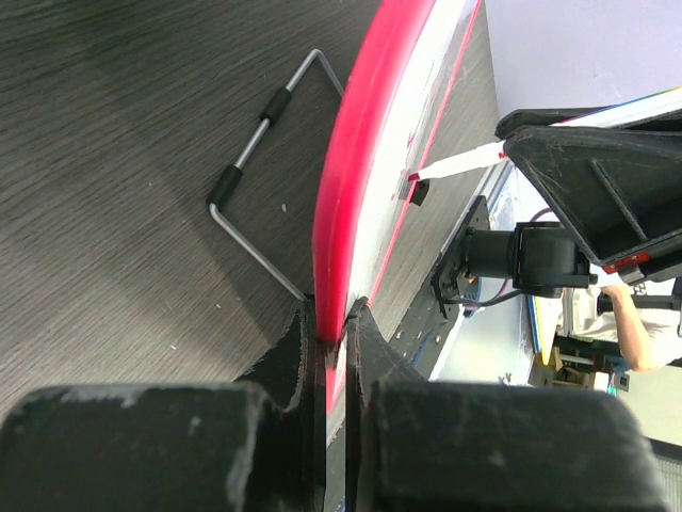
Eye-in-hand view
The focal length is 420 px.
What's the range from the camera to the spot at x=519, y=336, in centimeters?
88.5 cm
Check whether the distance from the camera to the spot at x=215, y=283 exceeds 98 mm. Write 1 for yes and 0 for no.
1
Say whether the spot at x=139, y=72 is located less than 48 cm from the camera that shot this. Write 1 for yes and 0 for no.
1
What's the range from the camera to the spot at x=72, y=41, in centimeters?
17.5 cm
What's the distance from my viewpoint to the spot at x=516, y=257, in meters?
0.501 m
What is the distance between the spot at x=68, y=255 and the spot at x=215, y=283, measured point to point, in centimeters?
7.9 cm
